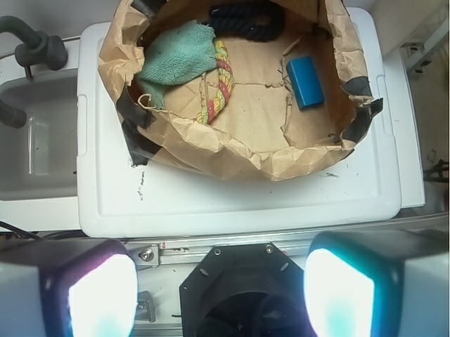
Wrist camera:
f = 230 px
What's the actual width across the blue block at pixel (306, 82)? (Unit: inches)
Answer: Roughly 1.3 inches.
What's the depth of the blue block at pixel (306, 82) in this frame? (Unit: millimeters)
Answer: Approximately 286 millimeters.
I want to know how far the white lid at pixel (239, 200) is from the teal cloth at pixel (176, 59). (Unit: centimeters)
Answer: 18.9 centimeters or so.
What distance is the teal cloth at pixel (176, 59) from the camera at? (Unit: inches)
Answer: 10.9 inches from the camera.
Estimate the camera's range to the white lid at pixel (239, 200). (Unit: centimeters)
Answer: Estimated at 29.1 centimeters.
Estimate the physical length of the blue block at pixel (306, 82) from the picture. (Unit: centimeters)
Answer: It measures roughly 6.7 centimeters.
